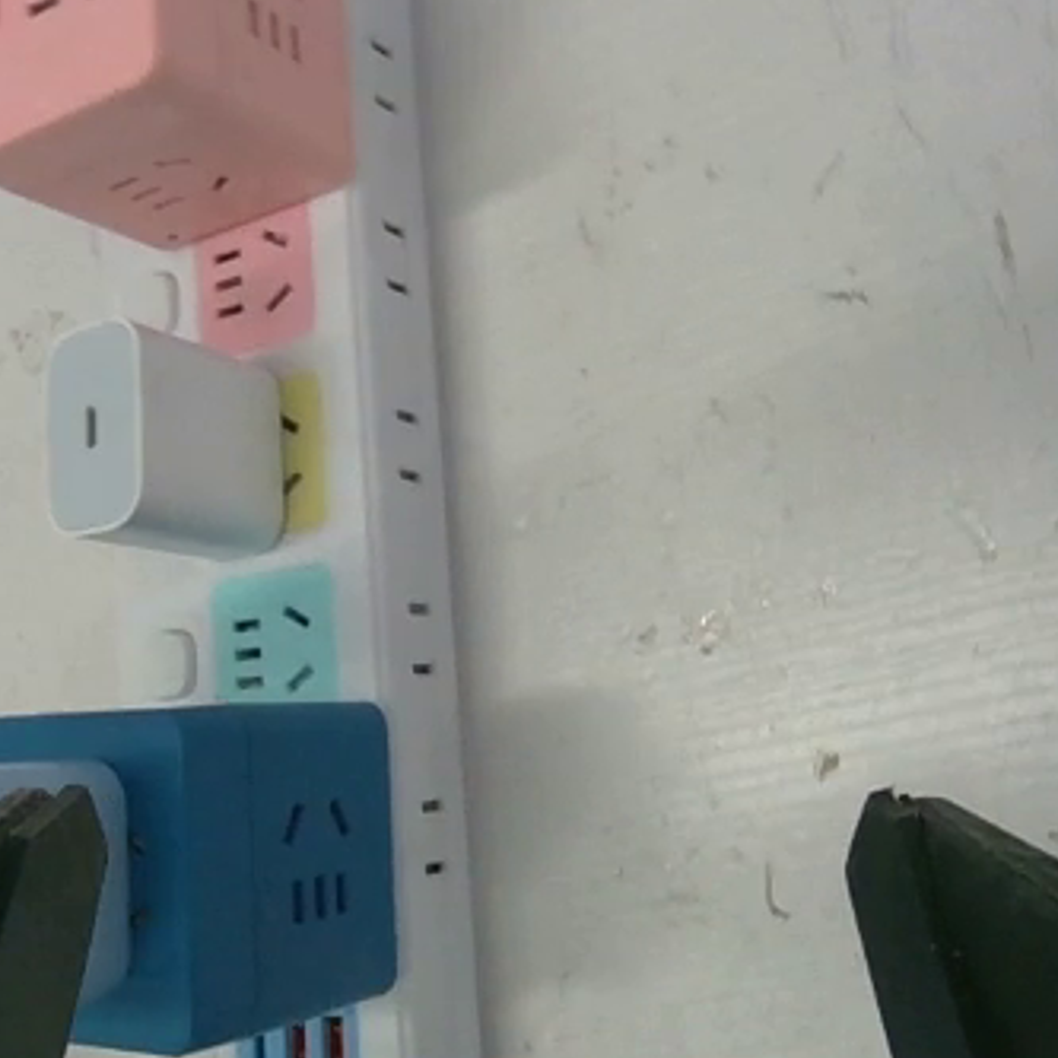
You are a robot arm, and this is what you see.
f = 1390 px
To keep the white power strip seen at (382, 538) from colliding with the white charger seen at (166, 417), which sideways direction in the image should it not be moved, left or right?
left

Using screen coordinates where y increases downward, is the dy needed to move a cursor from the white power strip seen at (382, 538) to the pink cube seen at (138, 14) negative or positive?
negative

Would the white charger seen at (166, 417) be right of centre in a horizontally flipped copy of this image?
yes

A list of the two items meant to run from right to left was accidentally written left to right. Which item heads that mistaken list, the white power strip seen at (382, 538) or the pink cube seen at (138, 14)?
the pink cube

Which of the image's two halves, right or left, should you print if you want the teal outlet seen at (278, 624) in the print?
left

